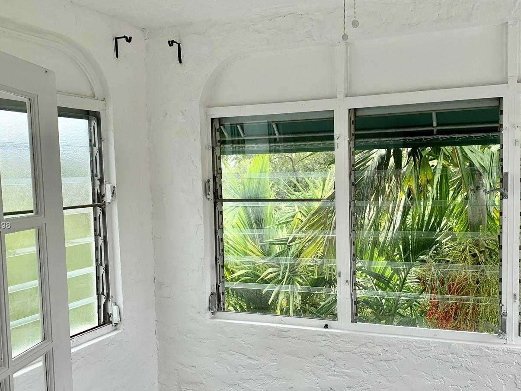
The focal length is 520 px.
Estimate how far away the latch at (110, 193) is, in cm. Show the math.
Opposite edges: (108, 183), (108, 204)
True size ~ 13.7 cm
Apparent size = 204 - 183 = 21 px
Depth = focal length * true size / apparent size = 520 * 13.7 / 21 = 339.2 cm
